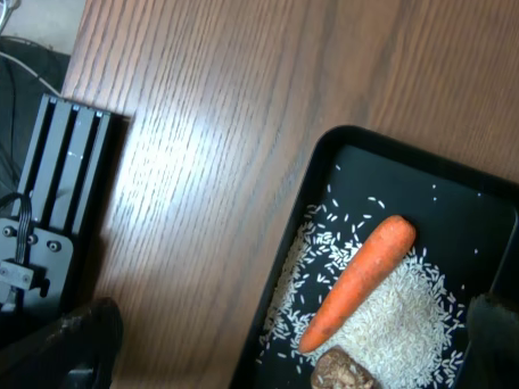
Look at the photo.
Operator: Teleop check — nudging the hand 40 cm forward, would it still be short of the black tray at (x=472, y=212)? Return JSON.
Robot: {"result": false}
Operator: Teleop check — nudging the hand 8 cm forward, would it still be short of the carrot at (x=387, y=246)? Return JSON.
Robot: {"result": true}
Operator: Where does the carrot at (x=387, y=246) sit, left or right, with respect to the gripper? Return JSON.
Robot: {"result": "right"}
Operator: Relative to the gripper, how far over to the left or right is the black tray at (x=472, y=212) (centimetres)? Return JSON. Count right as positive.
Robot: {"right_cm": 14}
